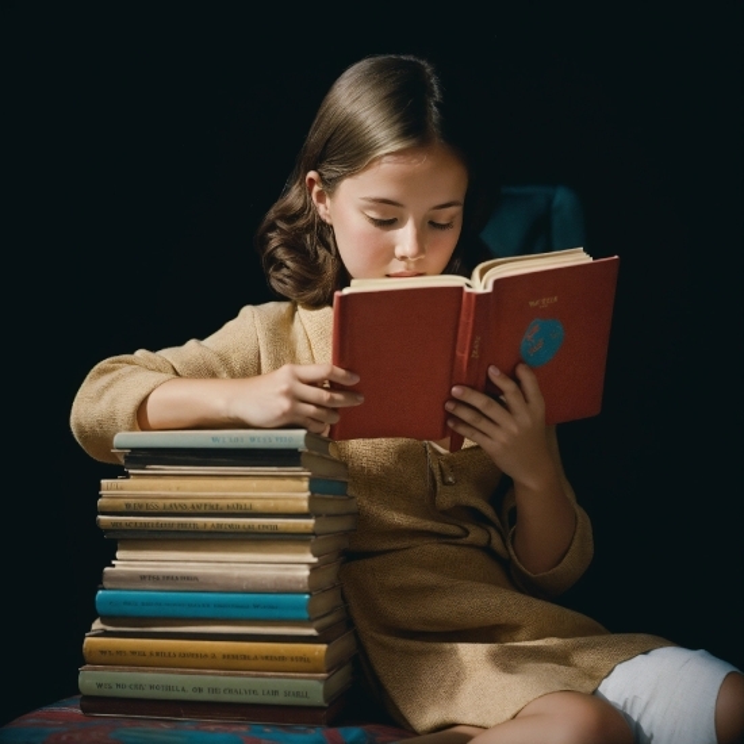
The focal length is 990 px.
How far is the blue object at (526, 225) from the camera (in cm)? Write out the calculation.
Opposite edges: (481, 233), (584, 232)
Real size ≈ 18.5 cm
Apparent size = sqrt((584 - 481)^2 + (233 - 232)^2) = 103 px
Depth = focal length * real size / apparent size = 990 * 18.5 / 103 = 177.8 cm
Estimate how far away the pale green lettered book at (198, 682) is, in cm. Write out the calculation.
Opposite edges: (78, 687), (349, 684)
Real size ≈ 35.1 cm
Apparent size = sqrt((349 - 78)^2 + (687 - 684)^2) = 271 px
Depth = focal length * real size / apparent size = 990 * 35.1 / 271 = 128.2 cm
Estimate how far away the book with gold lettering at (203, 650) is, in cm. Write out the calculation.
Opposite edges: (85, 658), (355, 651)
Real size ≈ 34.9 cm
Apparent size = sqrt((355 - 85)^2 + (658 - 651)^2) = 270 px
Depth = focal length * real size / apparent size = 990 * 34.9 / 270 = 128.0 cm
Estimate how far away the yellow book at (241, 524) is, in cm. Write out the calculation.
Opposite edges: (99, 525), (355, 524)
Real size ≈ 33.4 cm
Apparent size = sqrt((355 - 99)^2 + (525 - 524)^2) = 256 px
Depth = focal length * real size / apparent size = 990 * 33.4 / 256 = 129.2 cm
